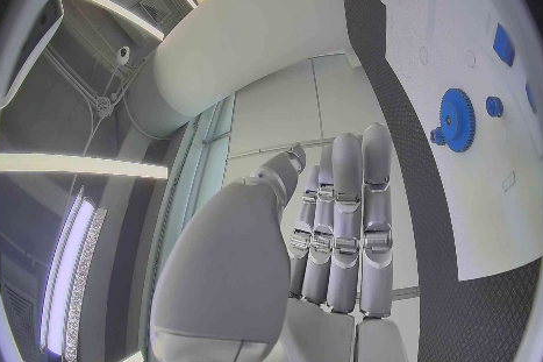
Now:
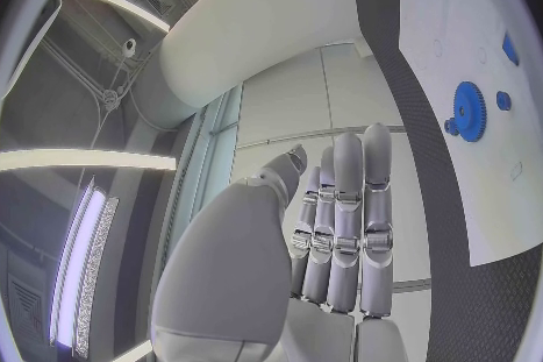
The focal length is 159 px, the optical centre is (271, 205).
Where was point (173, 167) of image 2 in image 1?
[165, 175]
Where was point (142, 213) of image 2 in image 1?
[133, 221]
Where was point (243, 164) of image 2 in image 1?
[234, 174]
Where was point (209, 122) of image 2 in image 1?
[202, 131]
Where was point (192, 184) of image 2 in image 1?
[184, 193]
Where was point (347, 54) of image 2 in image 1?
[338, 64]
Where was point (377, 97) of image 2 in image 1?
[367, 106]
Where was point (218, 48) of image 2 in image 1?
[210, 58]
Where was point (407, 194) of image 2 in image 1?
[398, 203]
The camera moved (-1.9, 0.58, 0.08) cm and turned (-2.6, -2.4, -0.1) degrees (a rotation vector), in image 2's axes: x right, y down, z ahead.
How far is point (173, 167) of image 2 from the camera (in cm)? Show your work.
Same point in image 1: (165, 175)
Lens distortion: too large to triangulate
Depth by eye ≈ 122.3 cm
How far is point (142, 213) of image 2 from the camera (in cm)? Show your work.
Same point in image 1: (133, 221)
Lens distortion: too large to triangulate
Depth by eye ≈ 132.1 cm
